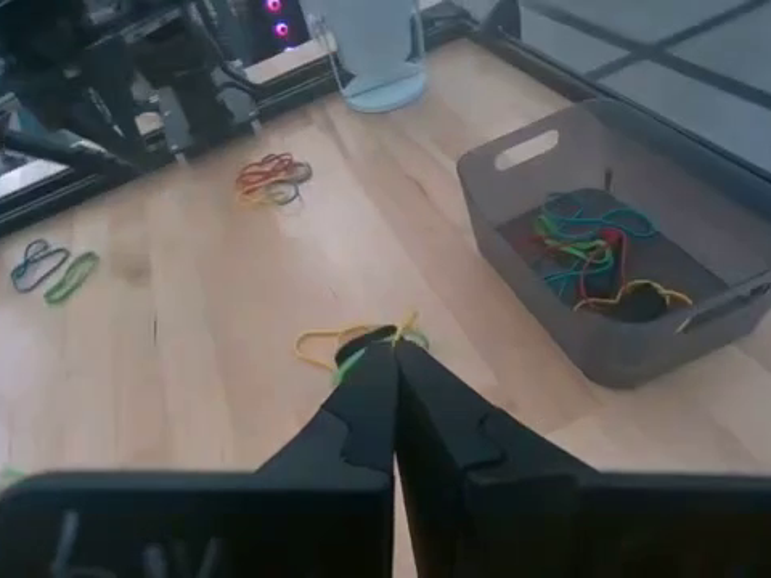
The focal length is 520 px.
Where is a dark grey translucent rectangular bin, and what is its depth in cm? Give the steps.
Position in the image: (744, 233)
Edge pixels: (551, 115), (738, 338)
Size in the image = sqrt((738 - 551)^2 + (338 - 115)^2) = 291 px
Real size: about 20.4 cm
Depth = focal length * real size / size in the image = 520 * 20.4 / 291 = 36.5 cm
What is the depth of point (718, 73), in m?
1.58
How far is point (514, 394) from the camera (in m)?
0.35
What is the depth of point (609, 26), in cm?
190.8
